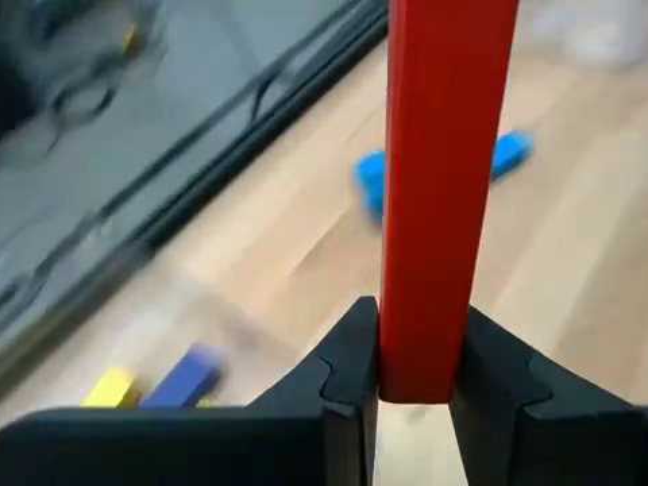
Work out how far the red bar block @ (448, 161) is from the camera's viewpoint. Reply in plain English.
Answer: The red bar block @ (448, 161) sits 6.3 centimetres from the camera.
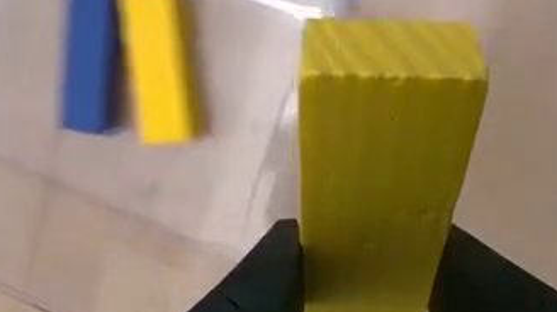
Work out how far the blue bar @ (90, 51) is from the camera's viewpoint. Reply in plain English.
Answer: The blue bar @ (90, 51) sits 26.6 centimetres from the camera.
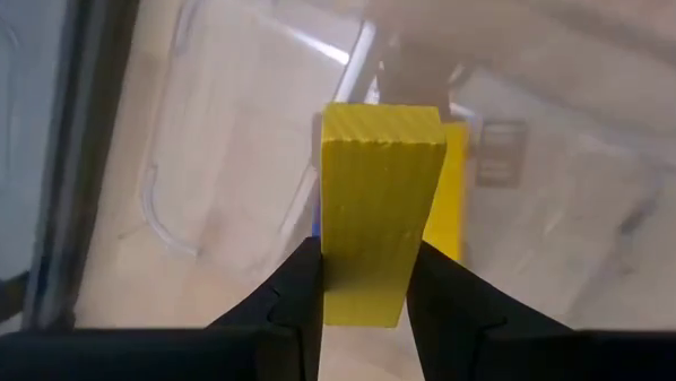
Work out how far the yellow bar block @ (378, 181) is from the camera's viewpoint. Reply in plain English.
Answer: The yellow bar block @ (378, 181) sits 7.2 centimetres from the camera.
